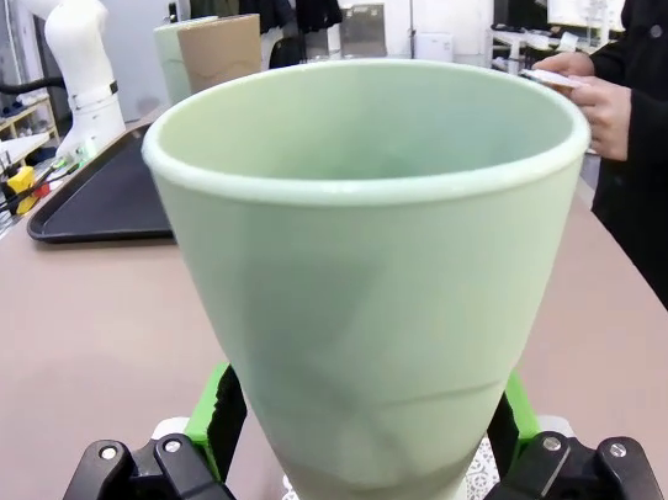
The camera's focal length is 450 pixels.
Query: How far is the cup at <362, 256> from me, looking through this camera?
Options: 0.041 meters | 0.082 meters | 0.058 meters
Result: 0.058 meters
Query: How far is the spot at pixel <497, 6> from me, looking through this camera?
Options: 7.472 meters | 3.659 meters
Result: 3.659 meters
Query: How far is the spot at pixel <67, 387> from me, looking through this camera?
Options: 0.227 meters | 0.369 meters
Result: 0.227 meters
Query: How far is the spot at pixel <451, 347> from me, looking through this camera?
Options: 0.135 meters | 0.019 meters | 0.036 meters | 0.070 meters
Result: 0.070 meters
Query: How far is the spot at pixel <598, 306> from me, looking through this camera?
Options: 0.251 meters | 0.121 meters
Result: 0.251 meters
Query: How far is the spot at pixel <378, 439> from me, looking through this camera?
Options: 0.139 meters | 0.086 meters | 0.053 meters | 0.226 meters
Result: 0.086 meters
